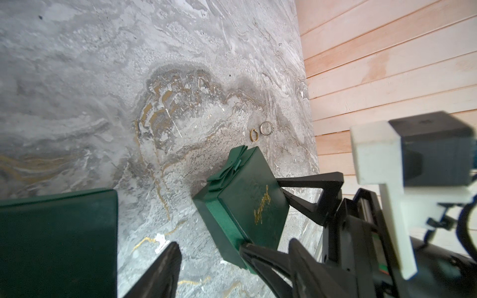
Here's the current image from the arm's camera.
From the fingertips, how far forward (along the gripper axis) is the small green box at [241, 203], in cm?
5.0 centimeters
